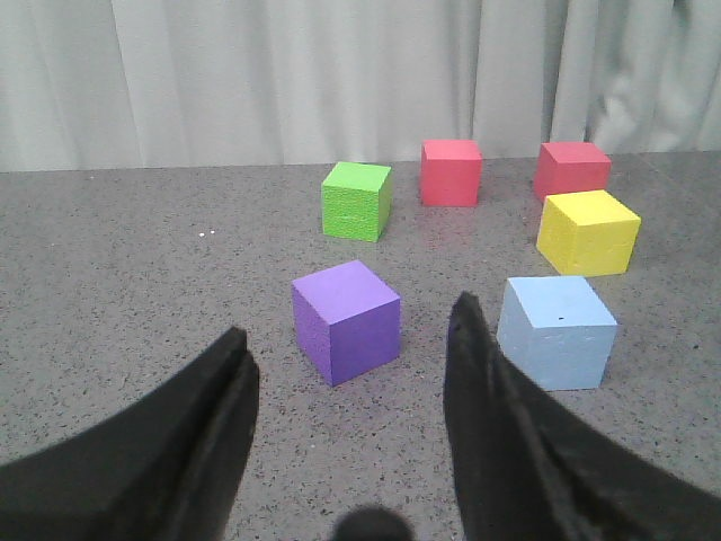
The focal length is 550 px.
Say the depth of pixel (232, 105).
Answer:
70.4 cm.
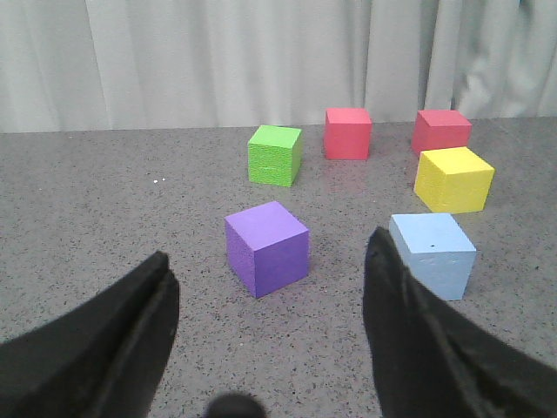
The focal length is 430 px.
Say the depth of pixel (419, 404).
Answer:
8.2 cm.
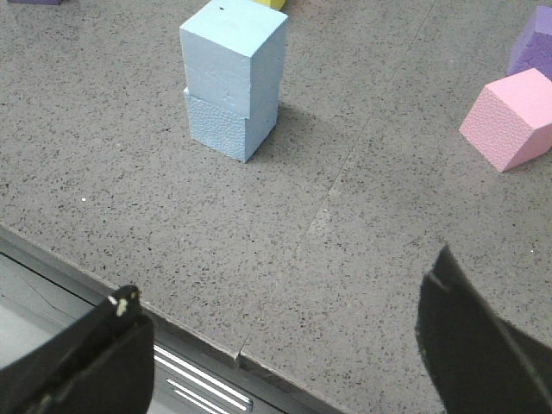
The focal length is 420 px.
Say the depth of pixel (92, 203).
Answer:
35.6 cm.
